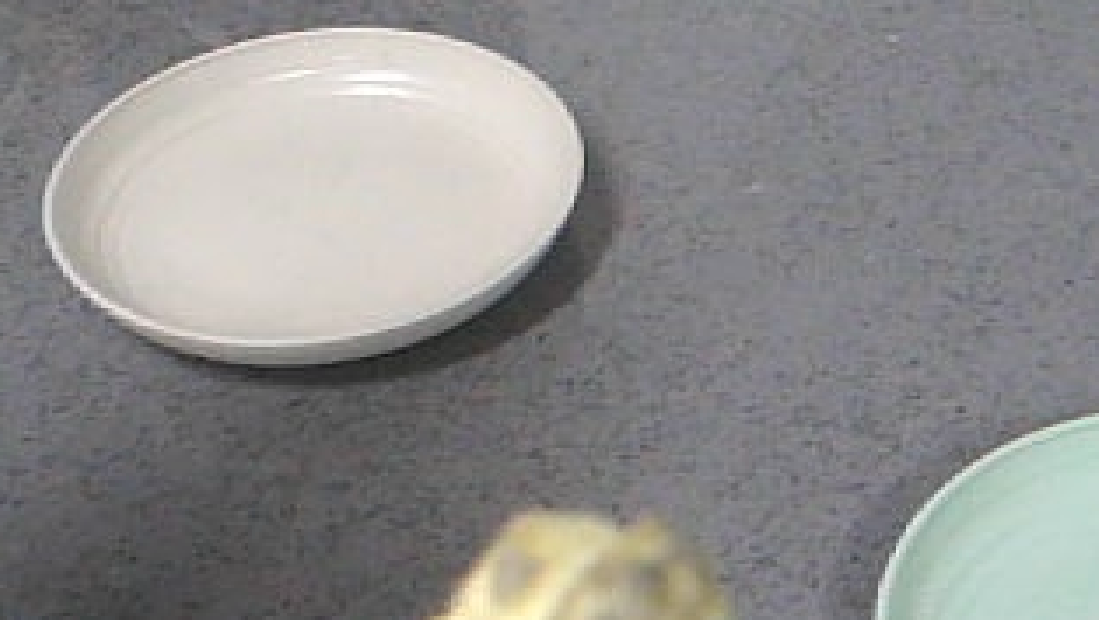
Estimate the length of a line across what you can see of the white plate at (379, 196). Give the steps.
Physical span: about 19.3 cm
Edges: (47, 196), (572, 196)
Span in pixels = 572 - 47 = 525 px
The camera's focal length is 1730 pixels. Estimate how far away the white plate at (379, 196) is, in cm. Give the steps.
Depth = focal length * physical span / span in pixels = 1730 * 19.3 / 525 = 63.6 cm
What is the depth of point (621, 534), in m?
0.095
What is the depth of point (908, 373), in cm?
57.4
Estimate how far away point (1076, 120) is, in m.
0.665
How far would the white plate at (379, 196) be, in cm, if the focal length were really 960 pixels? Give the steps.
Depth = focal length * physical span / span in pixels = 960 * 19.3 / 525 = 35.3 cm
